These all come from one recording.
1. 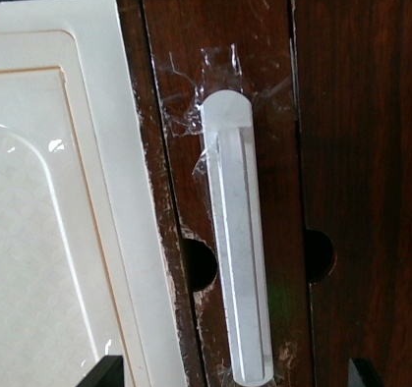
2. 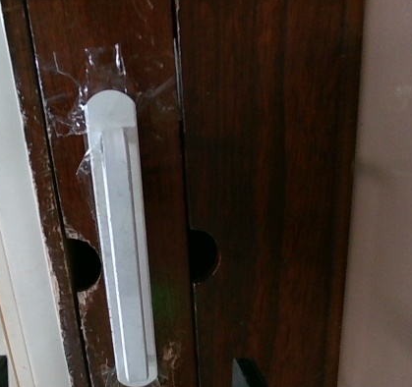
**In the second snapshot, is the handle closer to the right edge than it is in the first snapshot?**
no

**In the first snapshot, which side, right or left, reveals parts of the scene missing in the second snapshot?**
left

